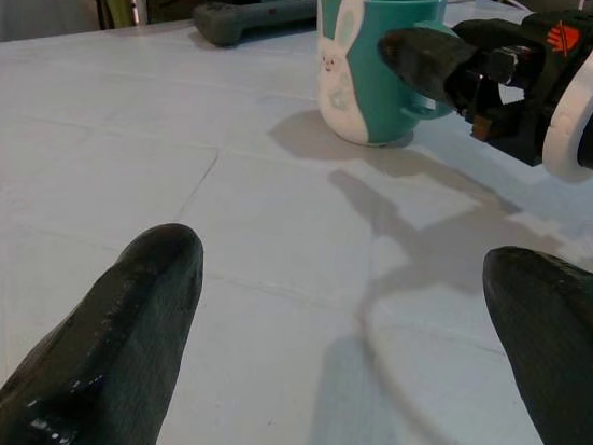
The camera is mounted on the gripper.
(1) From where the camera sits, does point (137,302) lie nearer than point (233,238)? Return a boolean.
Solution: True
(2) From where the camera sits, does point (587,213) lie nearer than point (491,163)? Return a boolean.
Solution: True
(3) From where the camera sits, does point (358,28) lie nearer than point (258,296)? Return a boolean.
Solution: False
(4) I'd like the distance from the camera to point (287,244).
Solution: I'd estimate 22.0 cm.
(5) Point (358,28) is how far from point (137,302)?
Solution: I'd say 22.7 cm.
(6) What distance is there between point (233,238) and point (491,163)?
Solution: Somewhere around 17.6 cm.
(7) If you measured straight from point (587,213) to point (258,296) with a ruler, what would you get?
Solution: Somewhere around 18.9 cm.
